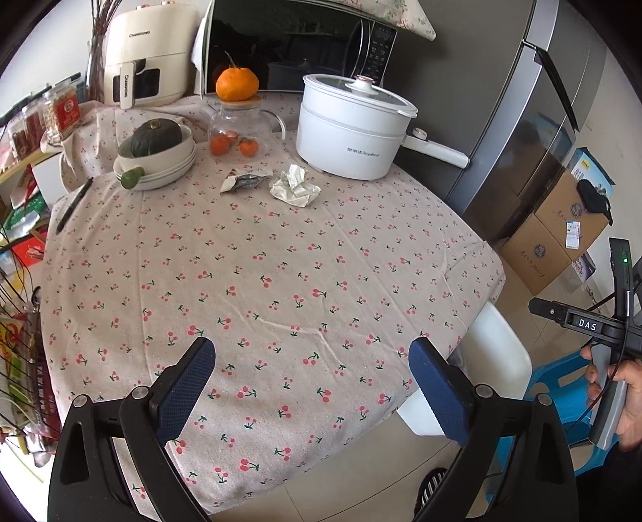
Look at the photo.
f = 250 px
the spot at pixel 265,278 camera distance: 30 cm
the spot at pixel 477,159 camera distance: 50 cm
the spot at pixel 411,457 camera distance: 44 cm
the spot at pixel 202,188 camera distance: 38 cm
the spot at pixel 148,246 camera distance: 29 cm
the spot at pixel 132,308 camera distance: 23 cm
